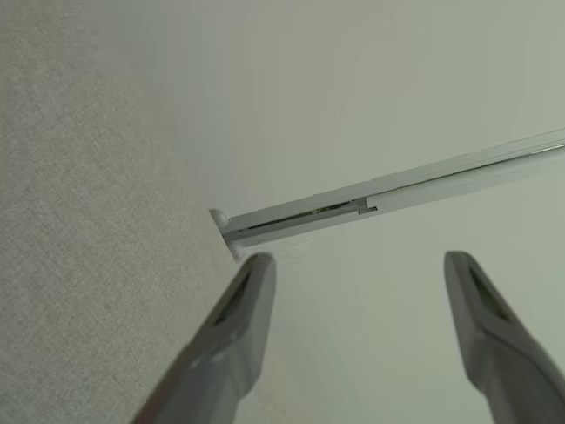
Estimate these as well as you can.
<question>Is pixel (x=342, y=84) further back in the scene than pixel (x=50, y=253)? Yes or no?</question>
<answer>yes</answer>
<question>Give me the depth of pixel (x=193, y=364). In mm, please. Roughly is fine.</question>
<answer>about 77 mm</answer>
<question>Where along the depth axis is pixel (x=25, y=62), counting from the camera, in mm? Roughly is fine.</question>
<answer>about 259 mm</answer>
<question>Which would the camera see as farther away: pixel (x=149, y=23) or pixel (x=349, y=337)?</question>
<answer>pixel (x=349, y=337)</answer>
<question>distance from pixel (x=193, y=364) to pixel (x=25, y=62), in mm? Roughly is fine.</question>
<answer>about 242 mm</answer>
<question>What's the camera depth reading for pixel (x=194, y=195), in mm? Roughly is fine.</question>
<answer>about 426 mm</answer>
